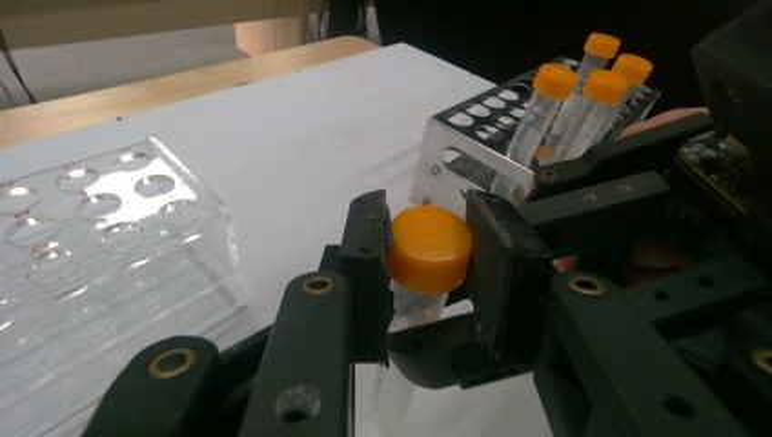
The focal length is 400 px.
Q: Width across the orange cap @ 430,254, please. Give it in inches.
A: Around 0.7 inches.
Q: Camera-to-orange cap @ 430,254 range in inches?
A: Around 3.6 inches.
